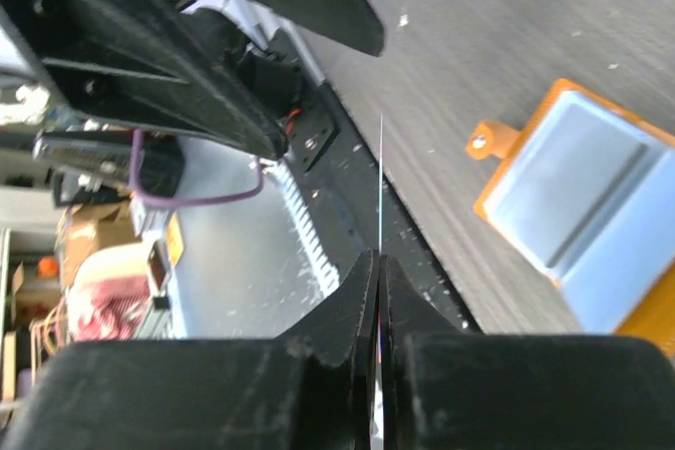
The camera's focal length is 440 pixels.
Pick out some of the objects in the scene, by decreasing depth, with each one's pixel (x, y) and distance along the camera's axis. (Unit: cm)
orange ball: [48, 267]; 373.4 cm
cardboard box: [32, 298]; 356.4 cm
cardboard box: [85, 231]; 291.7 cm
red cloth: [112, 308]; 152.2 cm

